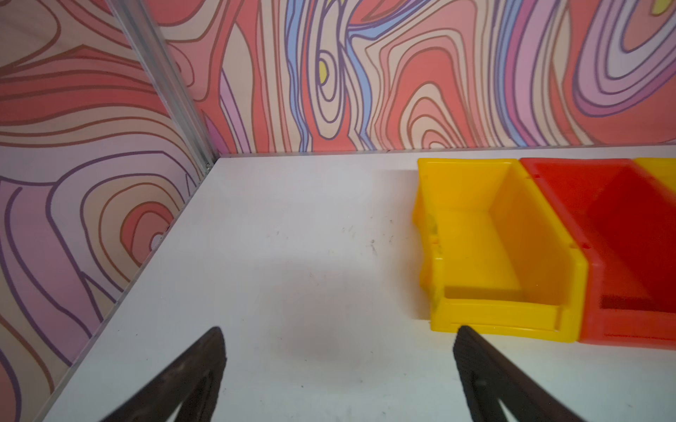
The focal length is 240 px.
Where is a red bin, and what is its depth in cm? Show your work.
Pixel: (613, 207)
Opposite edges: (598, 159), (598, 343)
Apparent span = 343 - 159 = 184 px
Physical span: about 19.2 cm
Distance from the camera = focal length * physical span / apparent span = 240 * 19.2 / 184 = 25.0 cm
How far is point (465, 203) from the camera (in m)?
0.331
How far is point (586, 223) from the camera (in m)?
0.307
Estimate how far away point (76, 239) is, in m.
0.295
